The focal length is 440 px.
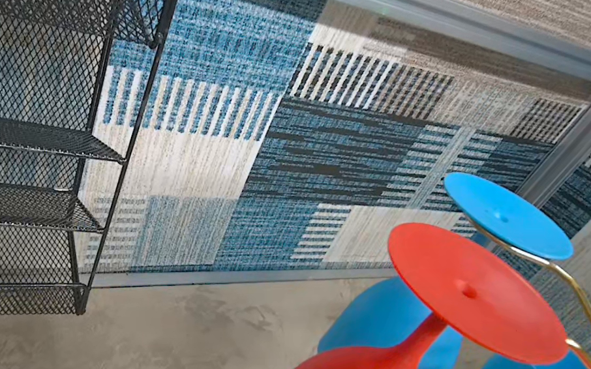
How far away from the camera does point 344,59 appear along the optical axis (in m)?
0.558

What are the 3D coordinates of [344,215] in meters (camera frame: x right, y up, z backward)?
(0.066, -0.047, -0.740)

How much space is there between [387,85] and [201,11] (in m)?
0.279

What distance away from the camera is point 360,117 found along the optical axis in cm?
63.1

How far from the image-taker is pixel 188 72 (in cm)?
45.9

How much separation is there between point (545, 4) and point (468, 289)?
0.552m

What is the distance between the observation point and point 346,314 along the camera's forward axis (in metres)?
0.373

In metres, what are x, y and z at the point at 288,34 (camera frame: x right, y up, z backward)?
(-0.014, 0.150, -0.498)

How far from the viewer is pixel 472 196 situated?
32.1cm

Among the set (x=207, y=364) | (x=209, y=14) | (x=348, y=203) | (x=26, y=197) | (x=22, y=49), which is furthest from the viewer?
(x=348, y=203)

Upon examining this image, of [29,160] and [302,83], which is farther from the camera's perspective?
[302,83]

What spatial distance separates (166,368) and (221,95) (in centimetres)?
29.2

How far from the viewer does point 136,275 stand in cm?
55.0

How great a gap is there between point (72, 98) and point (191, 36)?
0.134 meters

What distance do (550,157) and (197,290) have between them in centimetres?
65.3

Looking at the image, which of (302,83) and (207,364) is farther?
(302,83)

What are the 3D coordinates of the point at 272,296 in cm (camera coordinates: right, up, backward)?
(-3.8, -15.0, -63.9)

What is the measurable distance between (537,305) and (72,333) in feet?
1.341

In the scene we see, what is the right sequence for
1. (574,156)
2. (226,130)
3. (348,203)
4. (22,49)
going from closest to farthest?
(22,49), (226,130), (348,203), (574,156)

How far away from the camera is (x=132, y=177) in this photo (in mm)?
490

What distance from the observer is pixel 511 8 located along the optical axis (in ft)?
2.112

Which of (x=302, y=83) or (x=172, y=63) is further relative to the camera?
(x=302, y=83)

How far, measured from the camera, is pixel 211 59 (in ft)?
1.525
